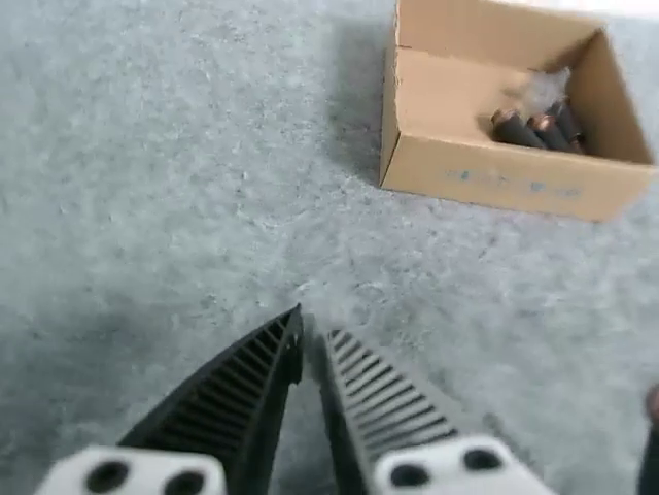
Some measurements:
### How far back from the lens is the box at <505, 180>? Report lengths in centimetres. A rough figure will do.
27 centimetres from the camera.

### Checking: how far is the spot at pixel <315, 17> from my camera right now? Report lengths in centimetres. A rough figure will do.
Close to 37 centimetres.

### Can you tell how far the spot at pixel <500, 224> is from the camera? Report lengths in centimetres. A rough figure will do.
I'd estimate 29 centimetres.

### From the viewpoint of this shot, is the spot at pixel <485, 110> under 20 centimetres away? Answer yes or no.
No.

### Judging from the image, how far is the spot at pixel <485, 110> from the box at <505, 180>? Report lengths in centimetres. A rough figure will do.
Around 9 centimetres, point to point.

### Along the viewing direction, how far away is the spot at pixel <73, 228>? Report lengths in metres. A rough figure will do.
Somewhere near 0.24 metres.

